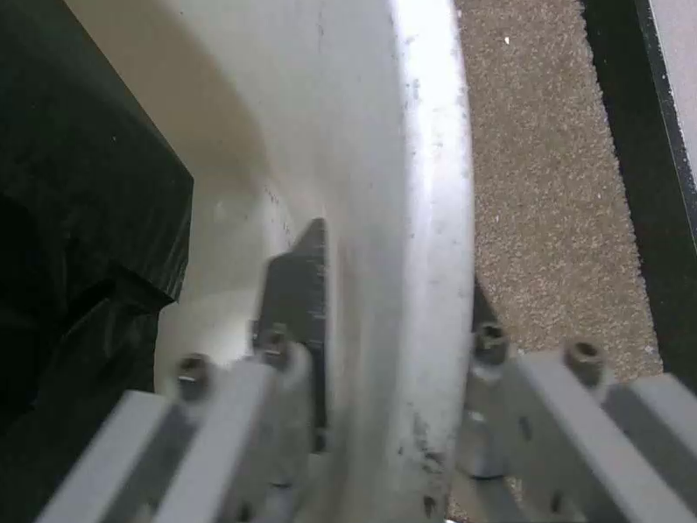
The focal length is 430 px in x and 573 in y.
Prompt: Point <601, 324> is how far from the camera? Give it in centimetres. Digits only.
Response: 37

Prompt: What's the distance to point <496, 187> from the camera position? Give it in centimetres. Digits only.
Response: 38

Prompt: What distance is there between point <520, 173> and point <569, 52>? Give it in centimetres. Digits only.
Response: 10

